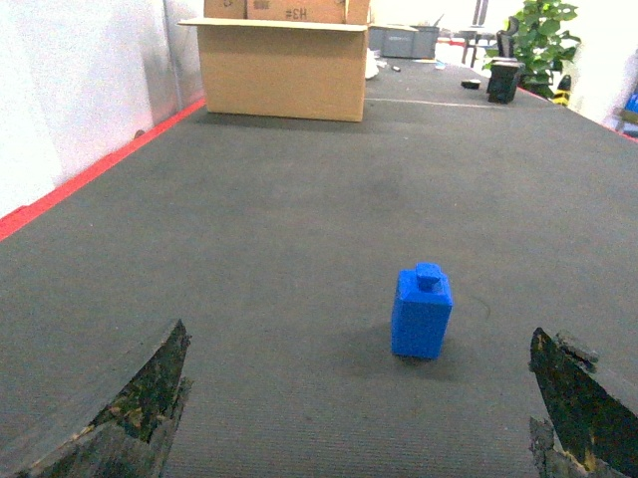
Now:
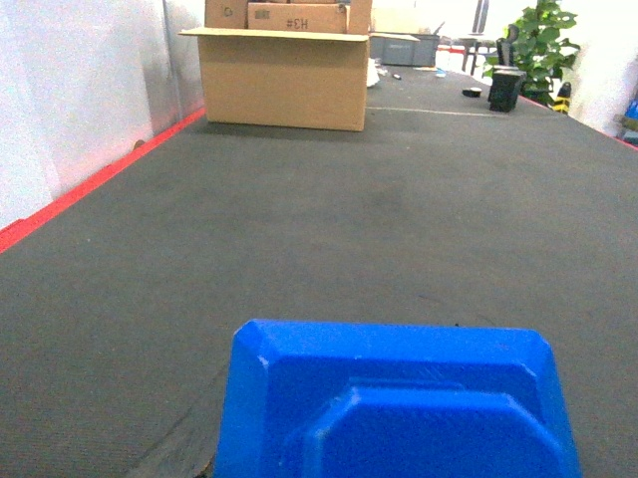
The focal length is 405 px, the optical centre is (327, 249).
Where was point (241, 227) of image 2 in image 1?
[241, 213]
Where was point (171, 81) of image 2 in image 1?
[171, 71]
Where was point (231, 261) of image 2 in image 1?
[231, 245]
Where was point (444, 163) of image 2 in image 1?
[441, 153]
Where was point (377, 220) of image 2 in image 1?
[374, 207]
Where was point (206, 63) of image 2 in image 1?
[206, 53]
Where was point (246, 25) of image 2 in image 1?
[245, 15]
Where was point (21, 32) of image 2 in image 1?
[22, 20]
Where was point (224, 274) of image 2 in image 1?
[224, 257]
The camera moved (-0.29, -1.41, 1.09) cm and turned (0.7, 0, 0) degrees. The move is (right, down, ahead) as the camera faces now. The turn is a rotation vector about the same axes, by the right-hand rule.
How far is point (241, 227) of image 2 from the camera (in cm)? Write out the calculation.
In image 1: (241, 213)
Lens distortion: small
With the camera's turn undone = (241, 213) rotated by (-0.7, 0, 0) degrees = (241, 218)
Parallax in y = 218 - 227 = -9 px, too small to triangulate
Estimated depth ~ 63.0 cm
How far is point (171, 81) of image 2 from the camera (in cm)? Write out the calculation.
In image 1: (171, 71)
Lens distortion: small
With the camera's turn undone = (171, 71) rotated by (-0.7, 0, 0) degrees = (172, 77)
Parallax in y = 77 - 81 = -4 px, too small to triangulate
Estimated depth ~ 117.7 cm
